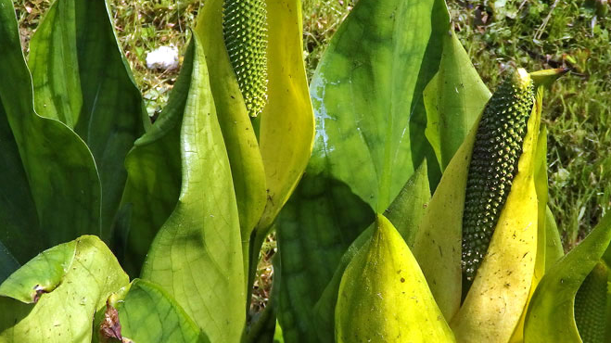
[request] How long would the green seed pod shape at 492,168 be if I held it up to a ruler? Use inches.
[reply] Looks like 3.8 inches.
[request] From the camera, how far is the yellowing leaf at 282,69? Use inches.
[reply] About 34.3 inches from the camera.
